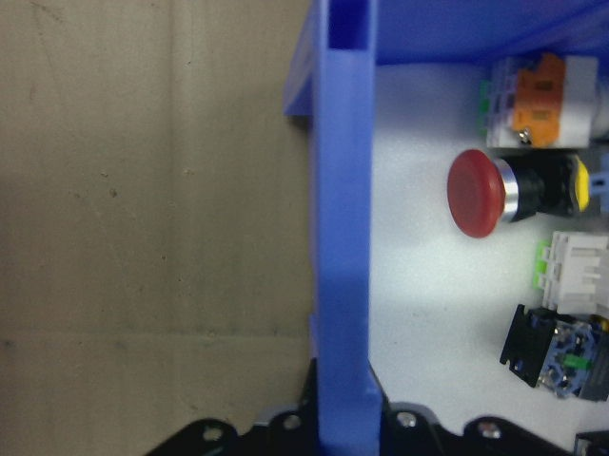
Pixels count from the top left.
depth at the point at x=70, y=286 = 9.0 in
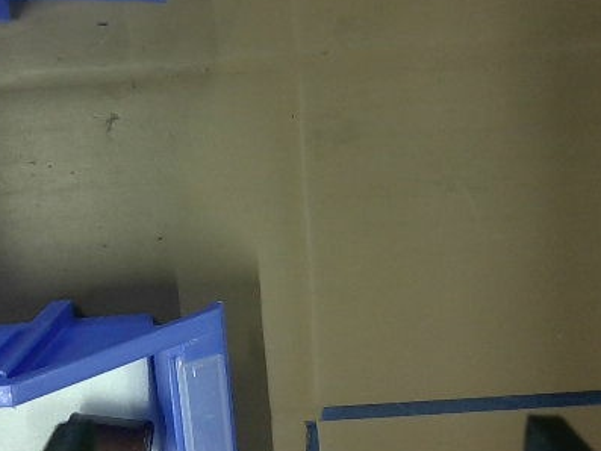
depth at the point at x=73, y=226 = 17.9 in
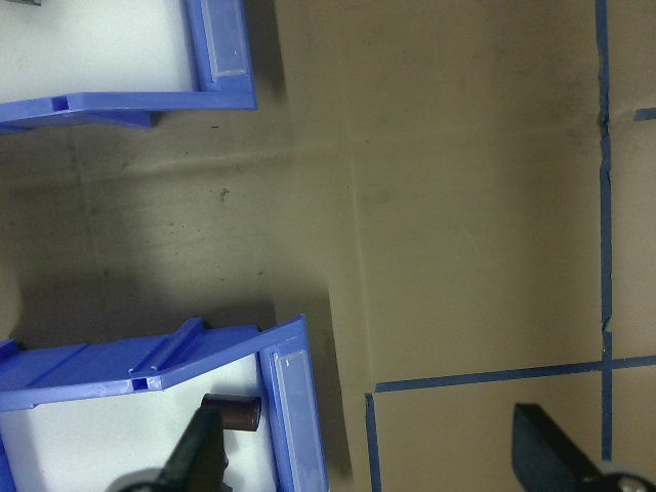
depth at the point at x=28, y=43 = 15.9 in
